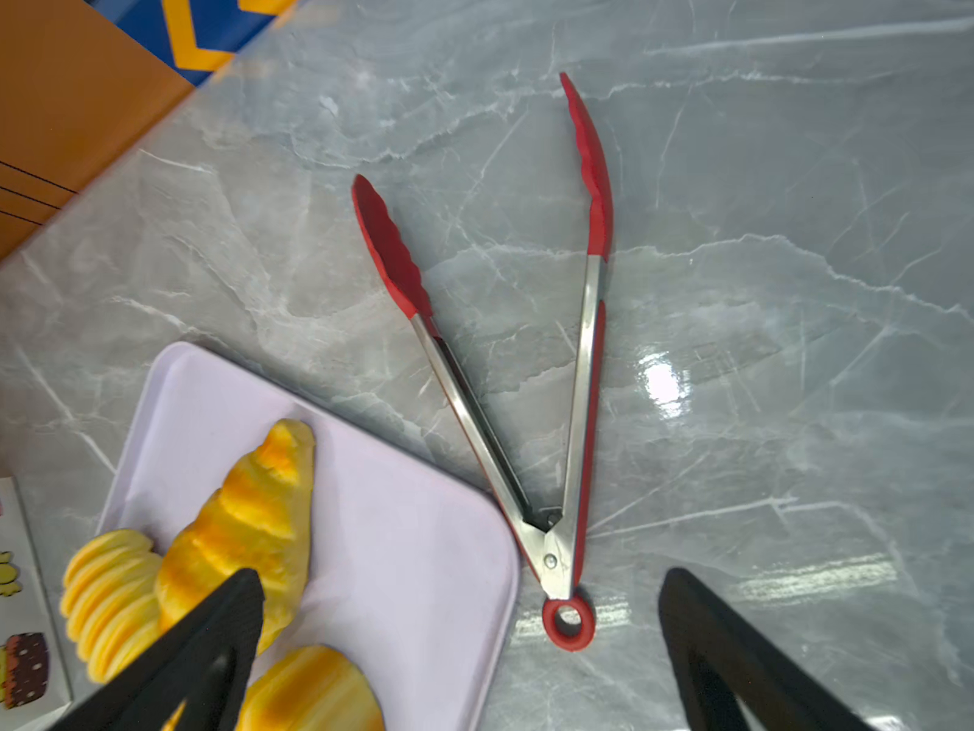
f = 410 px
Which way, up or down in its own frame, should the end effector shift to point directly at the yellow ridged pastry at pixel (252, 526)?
The gripper should go down.
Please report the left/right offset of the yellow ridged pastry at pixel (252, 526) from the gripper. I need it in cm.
Probably 11.3cm to the left.
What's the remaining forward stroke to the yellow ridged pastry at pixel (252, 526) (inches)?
I'd say 3.7in.
